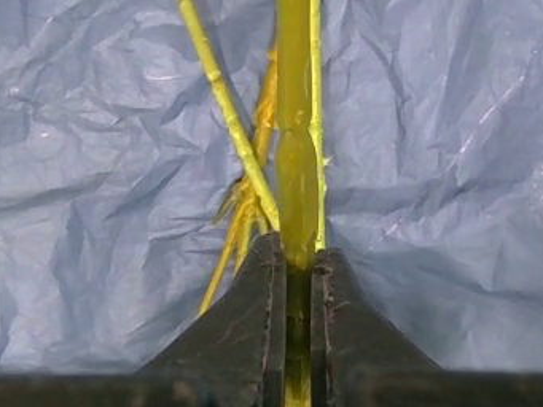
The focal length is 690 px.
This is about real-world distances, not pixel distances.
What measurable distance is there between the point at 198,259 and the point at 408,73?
0.10 metres

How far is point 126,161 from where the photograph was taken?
24.7cm

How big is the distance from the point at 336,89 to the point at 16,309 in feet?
0.51

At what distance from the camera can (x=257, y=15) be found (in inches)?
8.72

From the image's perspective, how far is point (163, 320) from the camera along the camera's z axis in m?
0.27

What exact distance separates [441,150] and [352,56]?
0.04m

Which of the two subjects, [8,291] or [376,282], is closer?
[376,282]

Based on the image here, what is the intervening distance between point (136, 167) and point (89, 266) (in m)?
0.05

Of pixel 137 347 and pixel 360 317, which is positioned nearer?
pixel 360 317

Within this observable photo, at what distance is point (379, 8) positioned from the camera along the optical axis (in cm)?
21.5

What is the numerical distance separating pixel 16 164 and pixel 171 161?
0.182 feet

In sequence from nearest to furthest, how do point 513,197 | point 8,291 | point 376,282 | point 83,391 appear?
point 83,391
point 513,197
point 376,282
point 8,291

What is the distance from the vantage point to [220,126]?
0.24 metres

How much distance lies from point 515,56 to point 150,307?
0.532 feet

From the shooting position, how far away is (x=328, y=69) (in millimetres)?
225

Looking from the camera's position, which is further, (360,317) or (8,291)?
(8,291)

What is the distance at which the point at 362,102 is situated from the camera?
0.23 m

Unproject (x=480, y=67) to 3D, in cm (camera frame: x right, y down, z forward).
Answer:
(6.7, -4.4, 21.6)

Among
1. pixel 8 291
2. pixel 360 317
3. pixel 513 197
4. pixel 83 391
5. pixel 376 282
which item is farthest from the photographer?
pixel 8 291

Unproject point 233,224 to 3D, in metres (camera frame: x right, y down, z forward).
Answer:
(-0.013, 0.007, 0.248)

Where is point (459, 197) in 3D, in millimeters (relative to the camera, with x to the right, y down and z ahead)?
(64, -2, 231)

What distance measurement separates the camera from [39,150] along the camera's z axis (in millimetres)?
248

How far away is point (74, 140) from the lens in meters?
0.25
